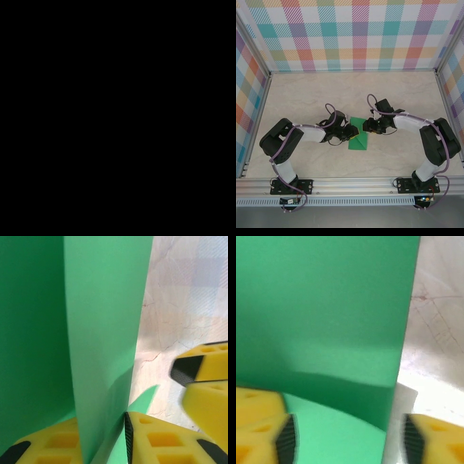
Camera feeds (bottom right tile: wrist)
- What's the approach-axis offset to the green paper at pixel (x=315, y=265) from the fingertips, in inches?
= 2.1
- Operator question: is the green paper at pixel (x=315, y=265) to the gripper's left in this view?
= yes
